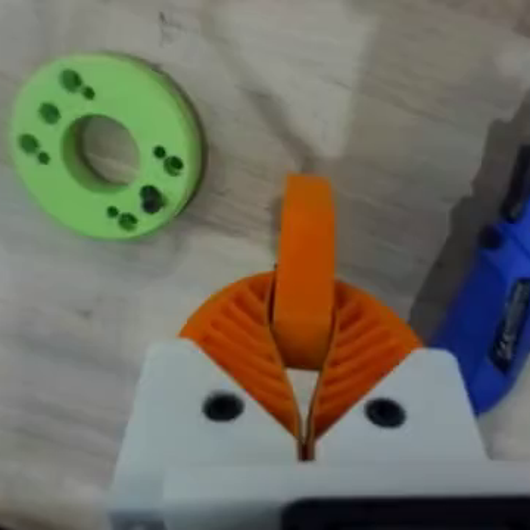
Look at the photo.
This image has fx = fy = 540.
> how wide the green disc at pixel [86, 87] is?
90 millimeters
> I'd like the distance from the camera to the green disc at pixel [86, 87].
244 millimeters
